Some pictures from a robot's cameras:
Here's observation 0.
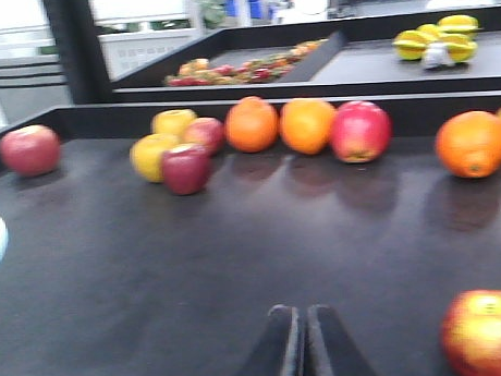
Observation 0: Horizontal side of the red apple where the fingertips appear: left
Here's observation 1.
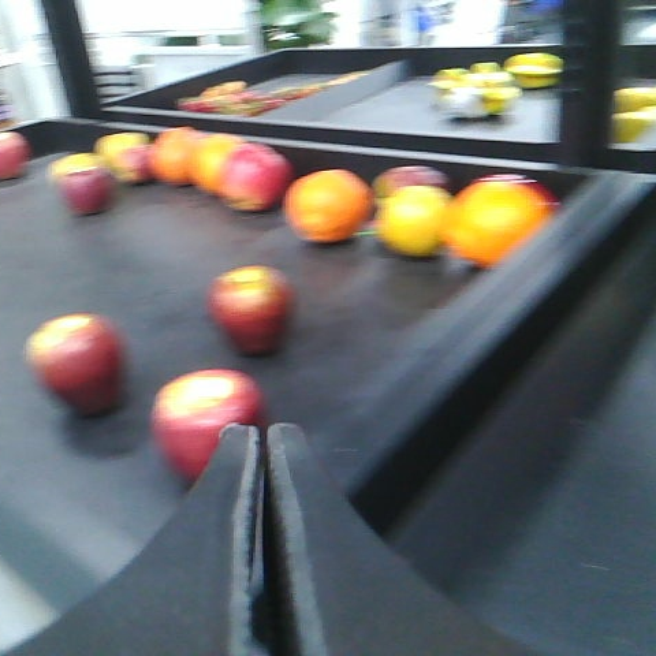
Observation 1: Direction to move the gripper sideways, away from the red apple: right.
